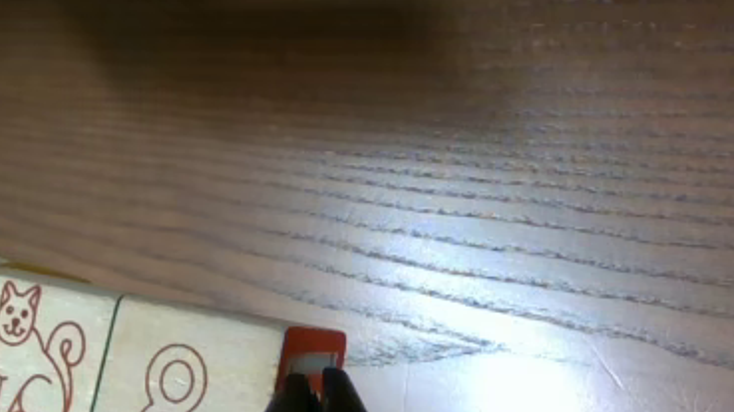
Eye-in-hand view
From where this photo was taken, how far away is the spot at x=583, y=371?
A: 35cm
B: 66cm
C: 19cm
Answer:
C
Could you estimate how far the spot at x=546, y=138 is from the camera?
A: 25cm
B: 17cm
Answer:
B
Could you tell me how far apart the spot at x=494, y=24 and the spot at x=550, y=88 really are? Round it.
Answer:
2cm.
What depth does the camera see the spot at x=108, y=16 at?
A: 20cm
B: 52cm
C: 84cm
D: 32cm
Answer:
A
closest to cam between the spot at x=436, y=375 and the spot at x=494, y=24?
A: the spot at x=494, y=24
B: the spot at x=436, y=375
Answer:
A
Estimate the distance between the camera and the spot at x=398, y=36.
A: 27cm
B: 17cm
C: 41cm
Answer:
B
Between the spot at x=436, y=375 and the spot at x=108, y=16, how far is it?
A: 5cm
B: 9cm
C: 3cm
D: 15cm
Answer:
D
